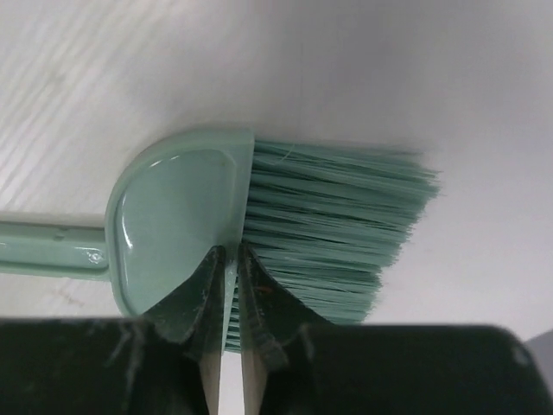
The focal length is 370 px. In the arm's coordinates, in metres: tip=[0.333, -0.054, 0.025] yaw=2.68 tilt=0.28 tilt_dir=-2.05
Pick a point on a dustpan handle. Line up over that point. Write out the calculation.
Dustpan handle: pixel (21, 248)
Where the gripper would land: (230, 240)
Offset right in the image ~ -0.087 m
Offset up in the image ~ -0.001 m
Image right, in the arm's axes = (cos(yaw), sin(yaw)) = (cos(2.68), sin(2.68)) = (-0.895, 0.445)
Image up, in the arm's axes = (-sin(yaw), cos(yaw)) = (-0.445, -0.895)
Move = offset right * image right + offset up * image up = -0.087 * (-0.895, 0.445) + (-0.001) * (-0.445, -0.895) = (0.078, -0.038) m
Goal = tip + move = (0.333, -0.054) + (0.078, -0.038) = (0.411, -0.092) m
Distance to move = sqrt(0.078**2 + (-0.038)**2) = 0.087 m
Lined up before the move (within 0.02 m)? 0.087 >= 0.02, so no
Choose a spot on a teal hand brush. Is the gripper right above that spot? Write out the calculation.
Teal hand brush: pixel (323, 203)
Where the gripper would land: (230, 240)
Offset right in the image ~ 0.036 m
Offset up in the image ~ 0.020 m
Image right, in the arm's axes = (cos(yaw), sin(yaw)) = (cos(2.68), sin(2.68)) = (-0.895, 0.445)
Image up, in the arm's axes = (-sin(yaw), cos(yaw)) = (-0.445, -0.895)
Move = offset right * image right + offset up * image up = 0.036 * (-0.895, 0.445) + 0.020 * (-0.445, -0.895) = (-0.041, -0.002) m
Goal = tip + move = (0.333, -0.054) + (-0.041, -0.002) = (0.292, -0.056) m
Distance to move = sqrt((-0.041)**2 + (-0.002)**2) = 0.041 m
Lined up (within 0.02 m)? 0.041 >= 0.02, so no
